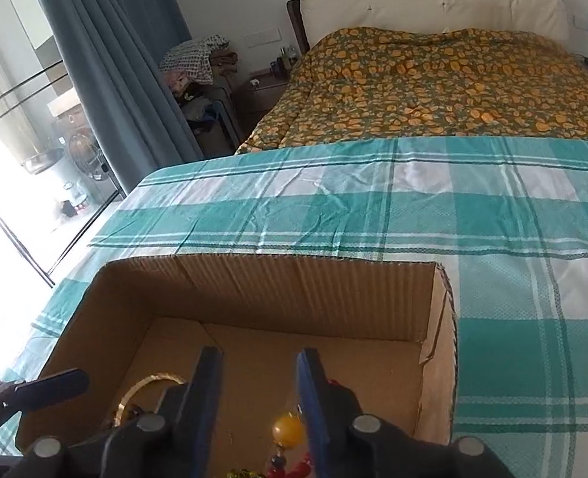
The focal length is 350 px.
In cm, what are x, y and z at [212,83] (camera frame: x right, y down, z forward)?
(-49.1, -98.6, 200.7)

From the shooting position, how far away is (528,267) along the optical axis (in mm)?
277

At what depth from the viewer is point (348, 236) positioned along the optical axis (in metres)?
0.373

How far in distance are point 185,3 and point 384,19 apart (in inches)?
54.07

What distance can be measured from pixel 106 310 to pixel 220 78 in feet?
6.967

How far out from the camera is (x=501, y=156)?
41.5 cm

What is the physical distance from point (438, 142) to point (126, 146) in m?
1.553

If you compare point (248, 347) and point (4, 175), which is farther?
point (4, 175)

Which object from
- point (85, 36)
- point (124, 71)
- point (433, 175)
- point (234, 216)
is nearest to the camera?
point (433, 175)

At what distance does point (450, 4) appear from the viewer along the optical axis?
4.802 ft

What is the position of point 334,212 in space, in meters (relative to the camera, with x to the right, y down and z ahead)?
(0.048, -0.031, 0.412)

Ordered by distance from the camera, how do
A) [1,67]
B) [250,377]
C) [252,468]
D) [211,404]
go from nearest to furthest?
[211,404]
[252,468]
[250,377]
[1,67]

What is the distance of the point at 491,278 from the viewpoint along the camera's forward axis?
0.282 metres

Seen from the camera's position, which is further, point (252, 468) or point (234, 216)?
point (234, 216)

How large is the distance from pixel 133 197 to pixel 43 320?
11.68 inches

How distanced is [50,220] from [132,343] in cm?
292.8

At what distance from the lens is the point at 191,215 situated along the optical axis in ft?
1.632

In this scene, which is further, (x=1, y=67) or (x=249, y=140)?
(x=1, y=67)

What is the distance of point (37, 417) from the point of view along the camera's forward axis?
0.655ft

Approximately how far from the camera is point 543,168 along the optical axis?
1.225ft

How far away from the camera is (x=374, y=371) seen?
0.247 m

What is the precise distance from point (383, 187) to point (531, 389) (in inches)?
11.33

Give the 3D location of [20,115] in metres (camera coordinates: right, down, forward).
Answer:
(-2.279, -1.125, 2.162)
